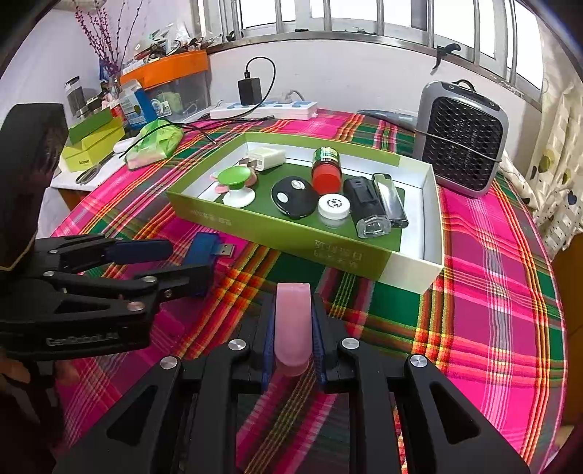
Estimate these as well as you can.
Input: Tap the grey fan heater on its right side, camera view. Does the grey fan heater end up farther or closer, relative to the white cap located at <332, 206>?
Output: closer
Input: Leave the leftmost of the two items and take the other. Which one gets taken, the grey fan heater or the white cap located at <332, 206>?
Output: the grey fan heater
Input: Which border of the image, right or left, is nearer to the green box located at <407, 260>?
Output: right
Input: If a spotlight crossed the photo starting at the left edge, would it light the green box located at <407, 260> before or after lighting the centre?
Output: after
